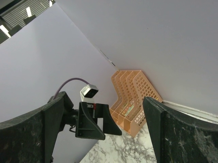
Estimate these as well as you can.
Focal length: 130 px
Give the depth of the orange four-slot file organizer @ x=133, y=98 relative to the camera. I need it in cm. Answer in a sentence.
The depth of the orange four-slot file organizer @ x=133, y=98 is 89.4 centimetres.

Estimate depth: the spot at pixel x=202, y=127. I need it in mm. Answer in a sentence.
The camera sees the spot at pixel x=202, y=127 at a depth of 62 millimetres.

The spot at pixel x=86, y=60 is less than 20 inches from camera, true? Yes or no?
no

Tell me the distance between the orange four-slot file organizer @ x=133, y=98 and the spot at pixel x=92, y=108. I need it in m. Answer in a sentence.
The vector from the orange four-slot file organizer @ x=133, y=98 to the spot at pixel x=92, y=108 has a length of 0.498 metres.

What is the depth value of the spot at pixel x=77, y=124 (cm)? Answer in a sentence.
Measured from the camera, the spot at pixel x=77, y=124 is 37.1 centimetres away.

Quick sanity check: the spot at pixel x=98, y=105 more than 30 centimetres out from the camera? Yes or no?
yes

